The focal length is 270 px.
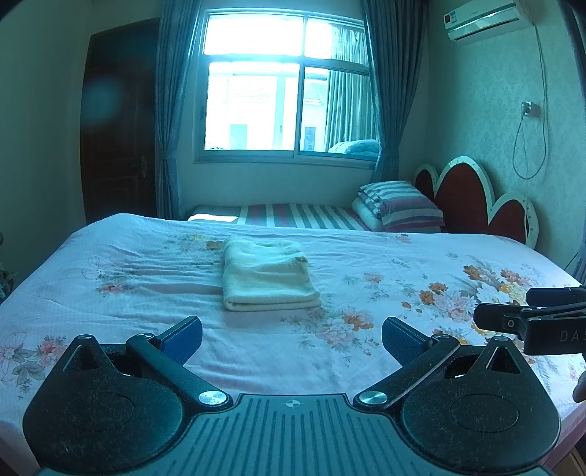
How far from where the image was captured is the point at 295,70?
2.001m

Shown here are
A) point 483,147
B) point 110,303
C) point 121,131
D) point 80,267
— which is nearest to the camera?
point 110,303

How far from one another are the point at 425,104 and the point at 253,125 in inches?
63.68

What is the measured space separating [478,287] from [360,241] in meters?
0.394

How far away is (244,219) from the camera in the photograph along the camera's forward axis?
6.433 ft

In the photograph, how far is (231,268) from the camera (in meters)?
0.574

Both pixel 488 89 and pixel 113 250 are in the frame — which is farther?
pixel 488 89

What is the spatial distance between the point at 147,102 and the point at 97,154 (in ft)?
2.243

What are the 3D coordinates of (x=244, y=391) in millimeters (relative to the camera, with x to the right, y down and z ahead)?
(-65, 183, 332)

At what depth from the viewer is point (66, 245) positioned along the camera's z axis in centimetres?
58.7

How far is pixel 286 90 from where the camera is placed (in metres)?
2.084

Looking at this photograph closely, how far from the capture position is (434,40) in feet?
5.556

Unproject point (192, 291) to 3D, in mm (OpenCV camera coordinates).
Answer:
(-207, 76, 537)

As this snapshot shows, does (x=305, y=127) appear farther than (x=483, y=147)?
Yes

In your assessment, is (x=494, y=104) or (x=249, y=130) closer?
(x=494, y=104)

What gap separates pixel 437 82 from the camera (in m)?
1.858

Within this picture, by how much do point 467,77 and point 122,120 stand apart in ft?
9.463

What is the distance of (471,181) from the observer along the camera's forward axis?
1.583 m

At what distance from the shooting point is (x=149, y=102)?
1818 mm

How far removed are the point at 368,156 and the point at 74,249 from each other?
94.42 inches

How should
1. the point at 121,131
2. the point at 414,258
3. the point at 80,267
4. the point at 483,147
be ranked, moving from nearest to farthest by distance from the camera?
the point at 80,267, the point at 414,258, the point at 483,147, the point at 121,131

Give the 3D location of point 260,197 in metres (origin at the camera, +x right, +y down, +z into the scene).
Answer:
(-0.277, -0.496, 2.332)

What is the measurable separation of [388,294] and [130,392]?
0.590 meters
